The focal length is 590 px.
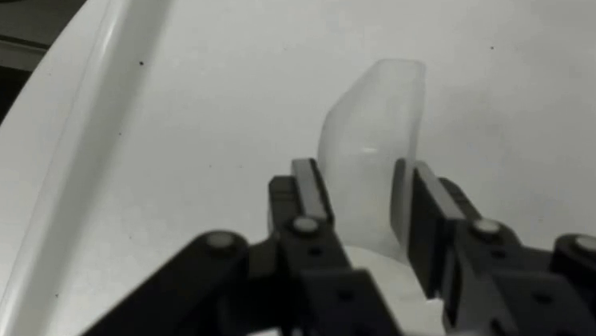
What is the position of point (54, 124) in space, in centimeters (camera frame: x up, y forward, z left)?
(2.5, 32.7, 14.1)

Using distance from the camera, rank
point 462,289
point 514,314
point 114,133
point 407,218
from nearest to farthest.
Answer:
point 514,314
point 462,289
point 407,218
point 114,133

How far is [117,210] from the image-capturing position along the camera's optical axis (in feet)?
1.05

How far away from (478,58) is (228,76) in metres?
0.12

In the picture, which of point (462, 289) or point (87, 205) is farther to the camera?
point (87, 205)

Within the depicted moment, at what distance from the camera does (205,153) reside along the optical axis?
0.31 meters

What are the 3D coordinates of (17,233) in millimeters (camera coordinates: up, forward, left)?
(-39, 335, 165)

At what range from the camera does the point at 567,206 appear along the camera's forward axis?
27.6 cm

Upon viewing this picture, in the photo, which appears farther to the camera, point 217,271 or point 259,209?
point 259,209

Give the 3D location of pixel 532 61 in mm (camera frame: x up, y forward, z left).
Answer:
(49, 276, -107)

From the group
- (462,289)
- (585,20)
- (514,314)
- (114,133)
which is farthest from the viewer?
(114,133)

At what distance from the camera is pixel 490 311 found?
107 mm

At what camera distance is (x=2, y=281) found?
0.34 meters

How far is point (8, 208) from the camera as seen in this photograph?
13.22 inches

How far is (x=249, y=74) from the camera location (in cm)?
30.2

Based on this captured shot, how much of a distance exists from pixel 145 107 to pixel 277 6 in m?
0.09

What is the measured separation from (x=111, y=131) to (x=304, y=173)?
18.4 centimetres

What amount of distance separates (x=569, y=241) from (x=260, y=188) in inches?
7.49

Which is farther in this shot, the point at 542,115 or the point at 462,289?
the point at 542,115

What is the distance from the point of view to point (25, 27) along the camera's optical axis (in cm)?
111.1

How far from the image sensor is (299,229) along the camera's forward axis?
12.9 centimetres

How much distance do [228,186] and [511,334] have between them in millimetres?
221

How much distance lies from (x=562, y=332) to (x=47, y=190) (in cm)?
26.6
